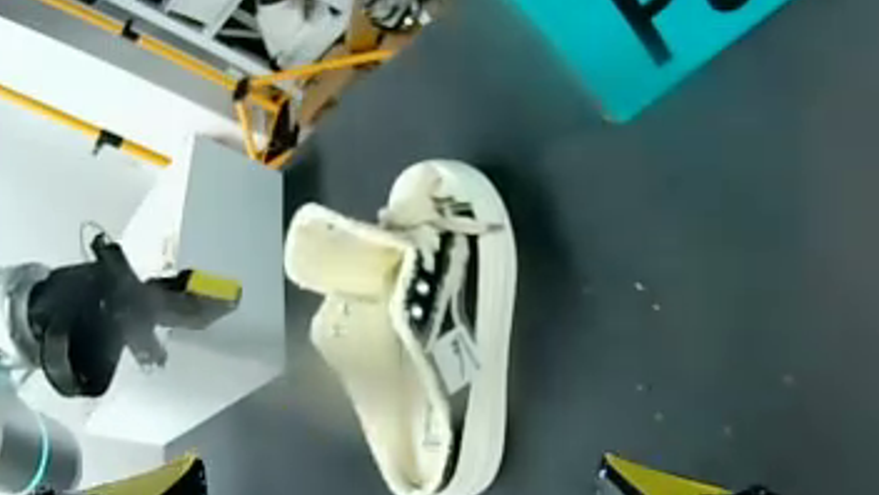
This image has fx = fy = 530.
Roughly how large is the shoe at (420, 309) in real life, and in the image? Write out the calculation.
Real span ≈ 20.7 cm
Edge pixels: (384, 208), (485, 488)
Apparent span = sqrt((485 - 384)^2 + (488 - 208)^2) = 298 px
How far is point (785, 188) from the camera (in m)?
0.251
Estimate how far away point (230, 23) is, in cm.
241.8
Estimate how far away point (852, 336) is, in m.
0.204
